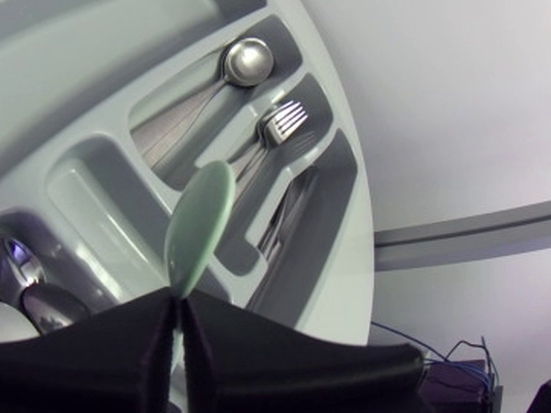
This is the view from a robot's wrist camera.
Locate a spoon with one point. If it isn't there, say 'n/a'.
(246, 60)
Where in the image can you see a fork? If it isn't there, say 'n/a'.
(284, 121)
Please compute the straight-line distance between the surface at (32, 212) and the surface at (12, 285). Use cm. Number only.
3.7
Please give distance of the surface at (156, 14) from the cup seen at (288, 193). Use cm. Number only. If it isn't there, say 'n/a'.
n/a
